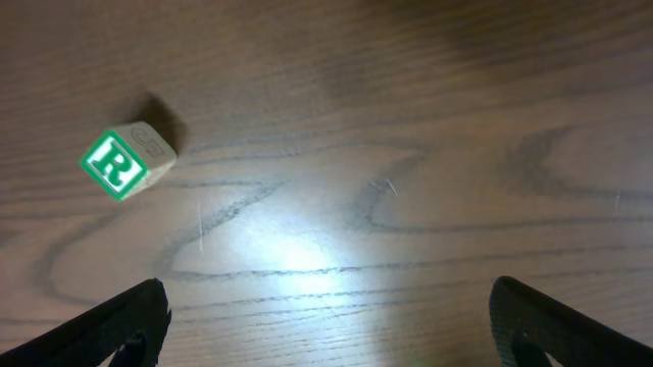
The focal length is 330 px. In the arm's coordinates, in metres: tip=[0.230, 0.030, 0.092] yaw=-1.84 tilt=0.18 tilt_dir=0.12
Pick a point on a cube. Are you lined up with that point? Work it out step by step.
Cube: pixel (130, 157)
Spot straight below the gripper: (337, 194)
Error right in the image: about -0.106 m
Error up in the image: about 0.026 m
Image right, in the arm's axes = (cos(yaw), sin(yaw)) = (cos(-1.84), sin(-1.84)) = (-0.266, -0.964)
Image up, in the arm's axes = (-sin(yaw), cos(yaw)) = (0.964, -0.266)
Move = error right * image right + error up * image up = -0.106 * (-0.266, -0.964) + 0.026 * (0.964, -0.266) = (0.053, 0.095) m
Target = tip + move = (0.230, 0.030) + (0.053, 0.095) = (0.283, 0.125) m
Length of the move = sqrt(0.053^2 + 0.095^2) = 0.109 m
Lined up (within 0.02 m)? 0.109 >= 0.02, so no
